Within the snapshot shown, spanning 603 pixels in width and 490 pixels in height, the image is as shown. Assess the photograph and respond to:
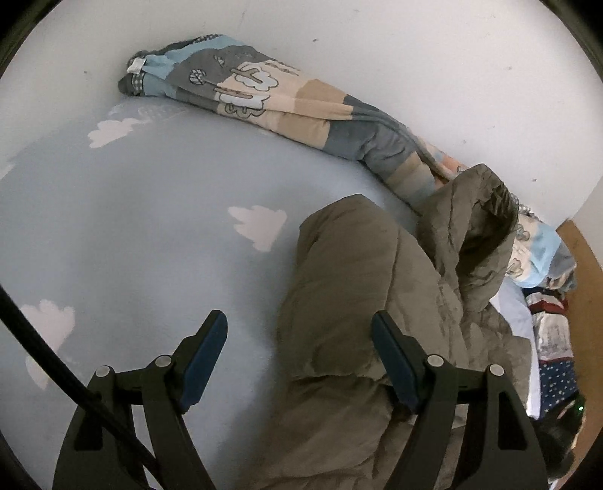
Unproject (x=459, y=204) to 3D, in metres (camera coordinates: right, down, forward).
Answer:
(0.273, -0.080, 0.322)

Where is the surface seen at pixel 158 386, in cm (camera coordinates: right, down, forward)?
(-4.5, 4.4, 5.5)

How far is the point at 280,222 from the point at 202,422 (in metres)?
0.256

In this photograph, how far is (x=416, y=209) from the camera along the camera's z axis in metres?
0.490

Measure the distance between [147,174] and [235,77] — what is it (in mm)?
344

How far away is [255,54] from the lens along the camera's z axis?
1.786ft

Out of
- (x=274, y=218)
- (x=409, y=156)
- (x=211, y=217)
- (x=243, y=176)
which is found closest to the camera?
(x=211, y=217)

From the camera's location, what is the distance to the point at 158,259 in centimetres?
21.5

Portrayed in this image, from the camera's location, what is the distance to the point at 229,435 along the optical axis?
141 mm

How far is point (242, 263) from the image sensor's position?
252 millimetres

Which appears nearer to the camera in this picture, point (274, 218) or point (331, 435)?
point (331, 435)

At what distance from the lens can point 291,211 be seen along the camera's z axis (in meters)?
0.337

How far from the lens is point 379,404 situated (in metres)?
0.167

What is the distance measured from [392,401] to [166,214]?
1.067 ft

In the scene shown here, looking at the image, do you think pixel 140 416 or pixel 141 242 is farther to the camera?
pixel 141 242

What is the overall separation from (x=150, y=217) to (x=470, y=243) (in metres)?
0.595

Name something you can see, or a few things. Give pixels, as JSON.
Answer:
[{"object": "black cable", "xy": [56, 368]}]

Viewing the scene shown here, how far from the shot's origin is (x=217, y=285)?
22.5 centimetres
